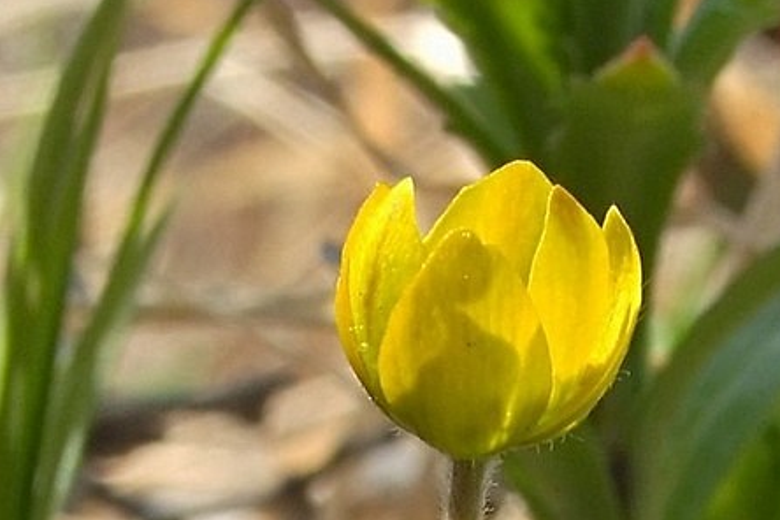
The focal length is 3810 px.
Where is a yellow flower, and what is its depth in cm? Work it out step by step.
Position in the image: (489, 310)
Opposite edges: (336, 327), (642, 292)
Apparent span = √((642 − 336)² + (327 − 292)²) = 308 px
Real span ≈ 1.6 cm
Depth = focal length × real span ÷ apparent span = 3810 × 1.6 ÷ 308 = 19.8 cm
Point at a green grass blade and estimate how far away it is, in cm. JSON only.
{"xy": [28, 480], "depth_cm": 27.5}
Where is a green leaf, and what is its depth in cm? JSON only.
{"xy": [761, 345], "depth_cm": 28.1}
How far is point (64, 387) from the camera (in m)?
0.279
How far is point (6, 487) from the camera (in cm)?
27.4
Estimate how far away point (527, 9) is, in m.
0.258
